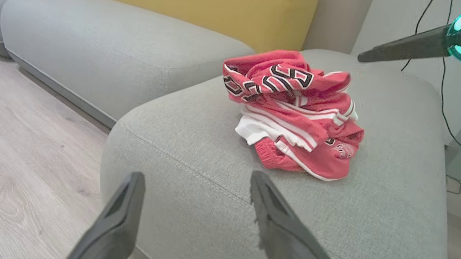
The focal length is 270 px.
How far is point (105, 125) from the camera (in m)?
0.991
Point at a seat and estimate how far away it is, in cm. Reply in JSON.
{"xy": [372, 214], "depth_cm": 34.5}
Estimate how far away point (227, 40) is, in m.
1.082
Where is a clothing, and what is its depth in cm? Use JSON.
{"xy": [301, 128], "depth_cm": 35.9}
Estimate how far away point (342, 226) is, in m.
0.331
